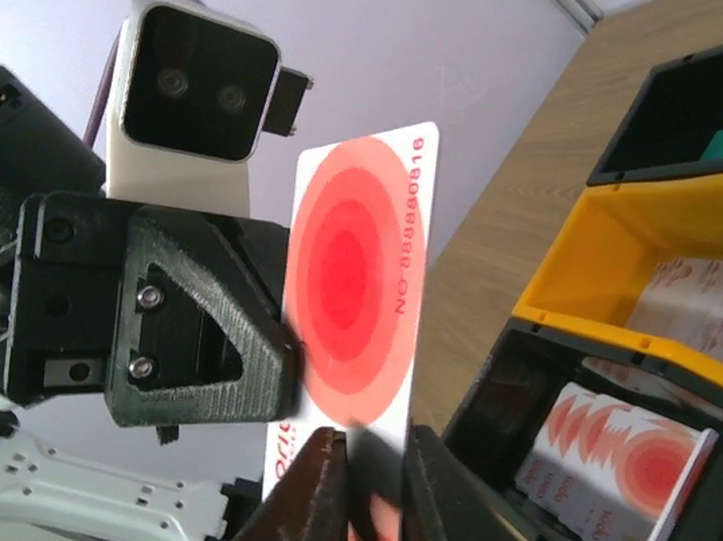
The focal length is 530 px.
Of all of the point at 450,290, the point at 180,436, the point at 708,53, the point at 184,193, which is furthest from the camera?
the point at 180,436

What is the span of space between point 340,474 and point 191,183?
0.122 meters

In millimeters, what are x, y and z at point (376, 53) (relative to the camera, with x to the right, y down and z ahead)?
(21, -295, 713)

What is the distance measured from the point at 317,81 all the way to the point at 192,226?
1.968ft

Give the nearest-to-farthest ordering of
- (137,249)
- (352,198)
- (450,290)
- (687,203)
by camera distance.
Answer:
(352,198)
(137,249)
(687,203)
(450,290)

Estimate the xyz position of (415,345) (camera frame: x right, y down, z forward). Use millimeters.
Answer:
(8, 11, 79)

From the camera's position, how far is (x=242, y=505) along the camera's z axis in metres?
0.460

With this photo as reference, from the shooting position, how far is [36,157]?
0.678 feet

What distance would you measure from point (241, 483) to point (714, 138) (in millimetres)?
500

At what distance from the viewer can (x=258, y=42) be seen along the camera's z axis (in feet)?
0.527

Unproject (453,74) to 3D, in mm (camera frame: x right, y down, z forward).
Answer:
(131, -280, 747)

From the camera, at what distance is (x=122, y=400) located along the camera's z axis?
0.152 m

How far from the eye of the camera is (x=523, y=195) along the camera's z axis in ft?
2.119

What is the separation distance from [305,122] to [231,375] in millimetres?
595

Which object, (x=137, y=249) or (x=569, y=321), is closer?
(x=137, y=249)

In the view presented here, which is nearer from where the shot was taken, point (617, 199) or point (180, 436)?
point (617, 199)

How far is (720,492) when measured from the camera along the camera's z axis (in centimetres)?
25.0

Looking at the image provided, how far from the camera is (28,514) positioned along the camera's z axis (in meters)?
0.416

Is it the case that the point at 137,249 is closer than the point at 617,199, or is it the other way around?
the point at 137,249

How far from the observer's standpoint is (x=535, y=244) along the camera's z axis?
1.856ft

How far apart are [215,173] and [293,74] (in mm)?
42

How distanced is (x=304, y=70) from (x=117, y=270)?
0.588 meters

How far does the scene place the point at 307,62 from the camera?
688 mm
